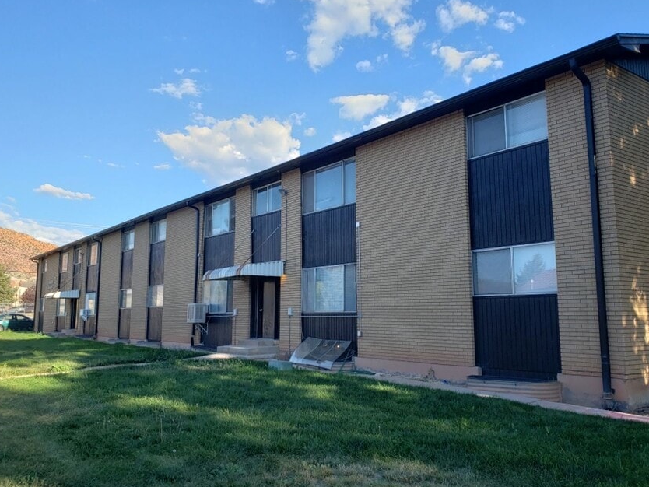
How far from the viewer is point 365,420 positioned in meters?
7.34

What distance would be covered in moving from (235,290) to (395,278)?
293 inches

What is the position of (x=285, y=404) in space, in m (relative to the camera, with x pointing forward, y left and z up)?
(8.50, 0.59, -2.45)

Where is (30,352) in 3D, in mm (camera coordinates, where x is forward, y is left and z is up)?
(19066, 10178, -3760)

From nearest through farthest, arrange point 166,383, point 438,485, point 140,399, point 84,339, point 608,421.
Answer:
point 438,485, point 608,421, point 140,399, point 166,383, point 84,339

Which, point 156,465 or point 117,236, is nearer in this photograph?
point 156,465

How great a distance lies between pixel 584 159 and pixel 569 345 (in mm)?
3192

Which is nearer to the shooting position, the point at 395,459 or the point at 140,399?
the point at 395,459

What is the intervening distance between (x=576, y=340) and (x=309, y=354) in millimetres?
7153

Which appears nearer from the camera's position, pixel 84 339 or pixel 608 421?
pixel 608 421

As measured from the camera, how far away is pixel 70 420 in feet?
24.0

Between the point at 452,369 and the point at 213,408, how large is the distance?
212 inches

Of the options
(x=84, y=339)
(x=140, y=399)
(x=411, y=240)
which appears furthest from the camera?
(x=84, y=339)

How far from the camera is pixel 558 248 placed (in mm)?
9836

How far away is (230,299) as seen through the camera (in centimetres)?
1910

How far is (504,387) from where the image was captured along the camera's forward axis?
1002 centimetres

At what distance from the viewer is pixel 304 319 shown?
51.8ft

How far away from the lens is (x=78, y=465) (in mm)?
5363

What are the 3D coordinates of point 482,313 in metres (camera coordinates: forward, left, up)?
(11.11, -3.13, -1.40)

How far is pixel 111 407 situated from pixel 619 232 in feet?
27.7

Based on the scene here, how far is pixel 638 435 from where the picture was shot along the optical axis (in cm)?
662

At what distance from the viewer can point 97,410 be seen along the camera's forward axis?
26.2 feet

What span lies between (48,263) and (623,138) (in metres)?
40.3
